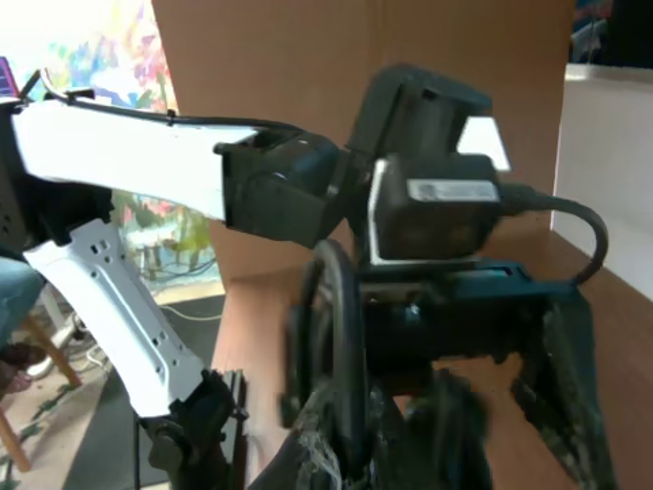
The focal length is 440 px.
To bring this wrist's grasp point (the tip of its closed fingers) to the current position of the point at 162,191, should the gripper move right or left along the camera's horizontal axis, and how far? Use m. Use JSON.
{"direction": "left", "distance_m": 0.122}

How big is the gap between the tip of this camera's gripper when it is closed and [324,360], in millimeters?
75

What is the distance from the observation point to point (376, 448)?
7.2cm

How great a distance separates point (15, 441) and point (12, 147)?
1.823 m

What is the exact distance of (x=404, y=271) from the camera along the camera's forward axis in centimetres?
20.4

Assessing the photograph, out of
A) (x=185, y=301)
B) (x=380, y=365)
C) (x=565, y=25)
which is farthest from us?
(x=185, y=301)

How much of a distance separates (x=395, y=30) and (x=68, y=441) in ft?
6.260

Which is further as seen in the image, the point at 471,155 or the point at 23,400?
the point at 23,400

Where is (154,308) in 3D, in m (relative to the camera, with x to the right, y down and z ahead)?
(-0.171, 0.063, 0.455)

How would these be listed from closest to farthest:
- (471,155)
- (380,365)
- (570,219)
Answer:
(471,155) < (380,365) < (570,219)

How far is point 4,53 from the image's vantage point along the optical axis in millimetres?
2191

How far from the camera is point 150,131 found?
1.014ft

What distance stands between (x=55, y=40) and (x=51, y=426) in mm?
1766

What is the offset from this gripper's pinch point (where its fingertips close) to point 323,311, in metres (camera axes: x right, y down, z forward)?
(-0.008, -0.008, 0.084)

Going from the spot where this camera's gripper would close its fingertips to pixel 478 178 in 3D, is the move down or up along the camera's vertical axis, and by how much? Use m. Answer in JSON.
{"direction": "up", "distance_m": 0.058}

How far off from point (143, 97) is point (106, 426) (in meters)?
1.591

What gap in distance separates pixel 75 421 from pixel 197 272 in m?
1.082

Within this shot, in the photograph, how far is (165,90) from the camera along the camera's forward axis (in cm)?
236.3

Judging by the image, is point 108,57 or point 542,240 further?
point 108,57

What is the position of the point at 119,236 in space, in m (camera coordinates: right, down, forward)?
(-0.198, -0.009, 0.438)

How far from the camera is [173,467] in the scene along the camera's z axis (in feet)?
1.514

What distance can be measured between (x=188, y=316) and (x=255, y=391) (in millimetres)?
1858

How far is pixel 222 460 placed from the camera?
525mm

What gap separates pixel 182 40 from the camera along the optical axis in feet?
2.620

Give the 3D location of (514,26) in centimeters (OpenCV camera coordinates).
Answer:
(38.8, -44.9, 87.5)

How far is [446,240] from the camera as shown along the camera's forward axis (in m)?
0.171

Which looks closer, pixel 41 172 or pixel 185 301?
pixel 41 172
